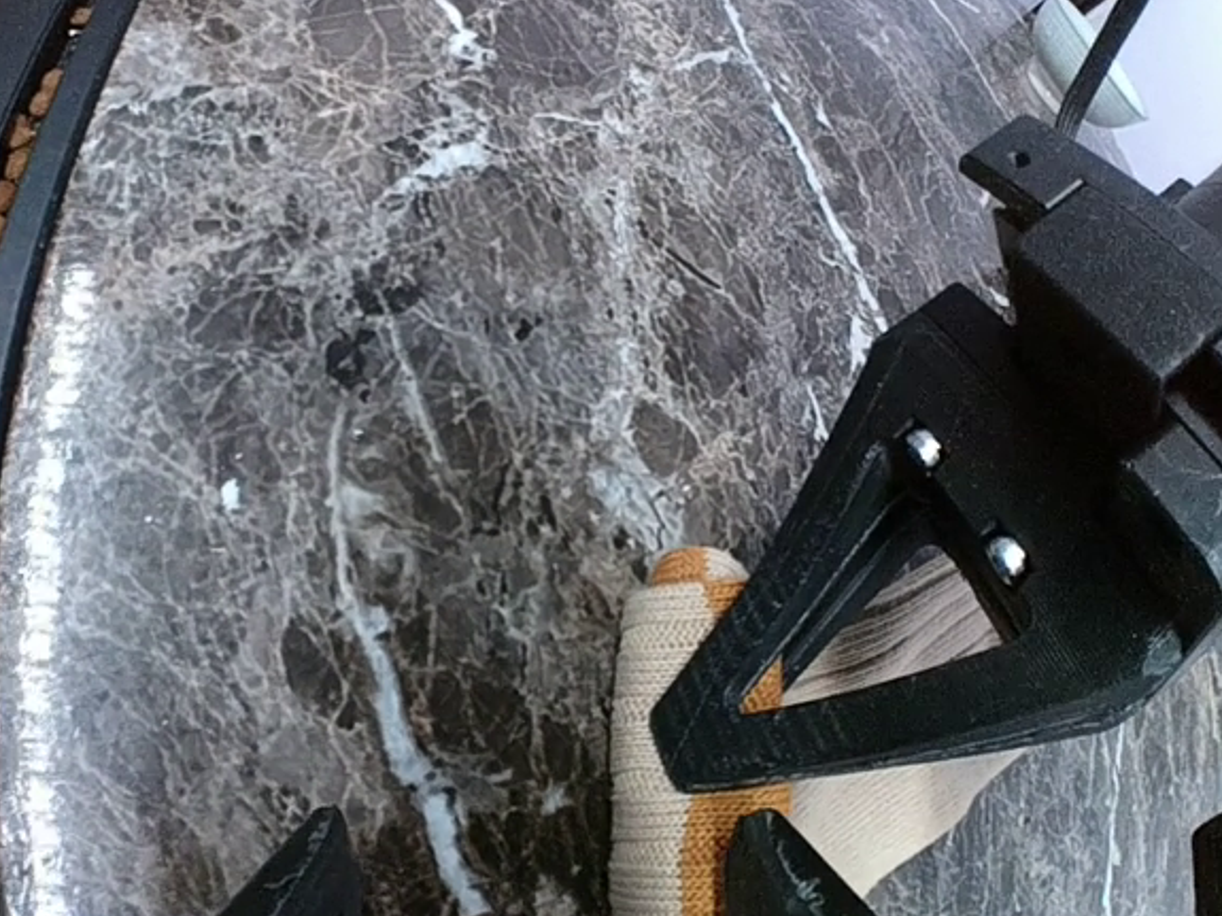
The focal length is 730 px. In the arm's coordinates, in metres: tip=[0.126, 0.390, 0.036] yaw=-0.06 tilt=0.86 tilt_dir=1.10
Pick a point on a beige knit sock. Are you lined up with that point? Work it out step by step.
Beige knit sock: at (868, 821)
Spot straight below the gripper: (484, 821)
Offset right in the image ~ 0.089 m
Offset up in the image ~ -0.010 m
Image right, in the arm's axes = (cos(yaw), sin(yaw)) = (cos(-0.06), sin(-0.06)) = (0.998, -0.060)
Image up, in the arm's axes = (-sin(yaw), cos(yaw)) = (0.060, 0.998)
Move = offset right * image right + offset up * image up = 0.089 * (0.998, -0.060) + (-0.010) * (0.060, 0.998) = (0.088, -0.015) m
Target = tip + move = (0.126, 0.390) + (0.088, -0.015) = (0.214, 0.375) m
Length of the move = sqrt(0.088**2 + (-0.015)**2) = 0.089 m
Lined up (within 0.02 m)? 0.089 >= 0.02, so no
